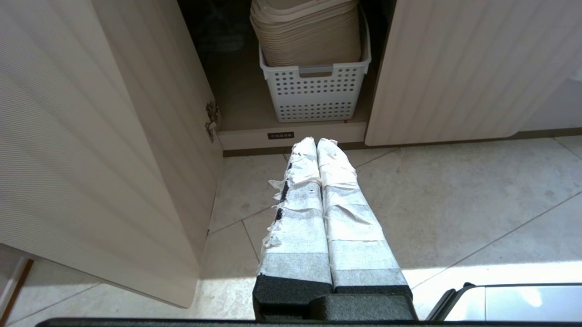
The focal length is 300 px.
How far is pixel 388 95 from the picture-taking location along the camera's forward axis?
0.657m

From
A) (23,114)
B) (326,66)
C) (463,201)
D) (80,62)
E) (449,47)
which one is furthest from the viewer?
(463,201)

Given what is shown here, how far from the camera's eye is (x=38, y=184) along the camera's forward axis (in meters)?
0.291

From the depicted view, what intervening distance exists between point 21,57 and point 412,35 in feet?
1.821

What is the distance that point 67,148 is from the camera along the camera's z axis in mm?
322

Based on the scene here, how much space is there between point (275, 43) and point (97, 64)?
1.246 feet

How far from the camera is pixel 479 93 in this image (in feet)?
2.156

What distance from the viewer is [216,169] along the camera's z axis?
0.767 m

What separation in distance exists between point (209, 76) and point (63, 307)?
2.446ft

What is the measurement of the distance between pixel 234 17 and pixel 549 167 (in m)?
1.082

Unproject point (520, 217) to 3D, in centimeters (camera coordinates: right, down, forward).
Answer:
(56.7, 12.5, 71.7)

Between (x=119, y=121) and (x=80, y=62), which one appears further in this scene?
(x=119, y=121)

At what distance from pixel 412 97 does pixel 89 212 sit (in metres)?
0.642

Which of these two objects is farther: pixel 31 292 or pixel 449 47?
pixel 31 292

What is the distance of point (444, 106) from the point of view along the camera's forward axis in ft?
2.269

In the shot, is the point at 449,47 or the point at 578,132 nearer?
the point at 449,47

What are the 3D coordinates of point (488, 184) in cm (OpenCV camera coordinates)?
(52.6, 4.6, 77.7)

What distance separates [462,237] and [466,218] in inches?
2.10

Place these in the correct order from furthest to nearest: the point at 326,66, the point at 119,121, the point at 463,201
the point at 463,201 > the point at 326,66 > the point at 119,121

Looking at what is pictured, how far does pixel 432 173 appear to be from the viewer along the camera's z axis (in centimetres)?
80.8

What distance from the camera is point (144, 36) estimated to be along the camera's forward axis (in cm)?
45.1

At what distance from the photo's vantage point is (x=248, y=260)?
0.714m

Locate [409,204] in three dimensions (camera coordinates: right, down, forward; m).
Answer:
(0.308, 0.098, 0.763)
